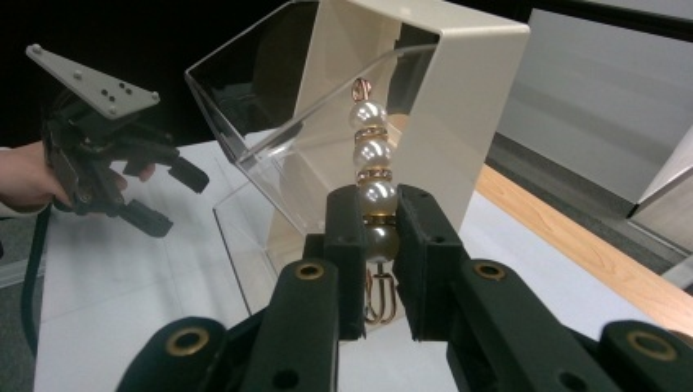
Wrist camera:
Depth-wise, which is further back, the spot at 159,54 or the spot at 36,169?
(A) the spot at 159,54 (B) the spot at 36,169
(A) the spot at 159,54
I wonder if the spot at 236,175 is further away from the camera than the spot at 92,167.
(A) Yes (B) No
(A) Yes
Could you figure out which of the spot at 595,180 and the spot at 17,276 is farther away?
(A) the spot at 595,180 (B) the spot at 17,276
(A) the spot at 595,180
For this image, determine the depth of the spot at 507,239.
(A) 0.418 metres (B) 0.266 metres
(A) 0.418 metres
How far do you reckon the spot at 507,239 is from the spot at 36,169?
(A) 0.869 metres (B) 0.482 metres (C) 1.567 metres
(B) 0.482 metres
